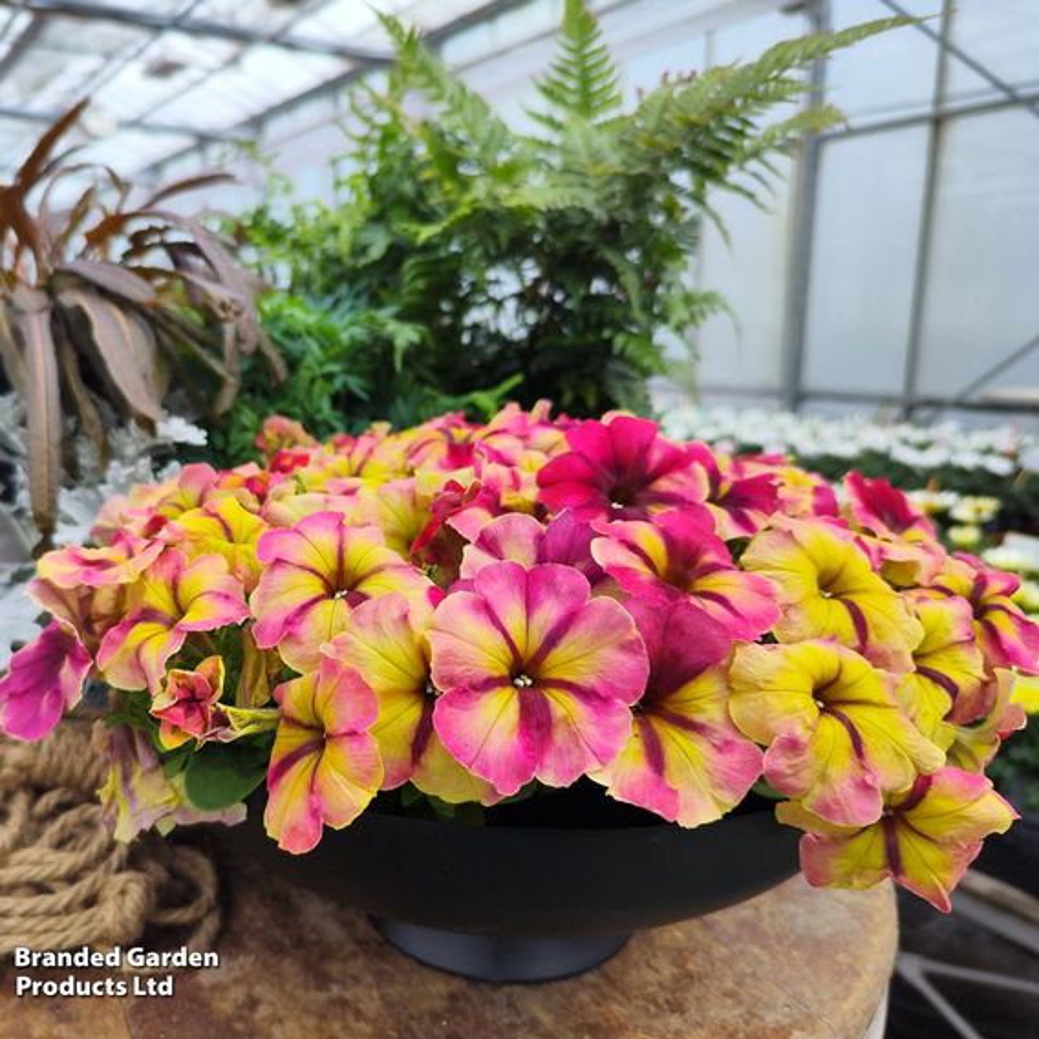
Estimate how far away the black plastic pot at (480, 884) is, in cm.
48.2
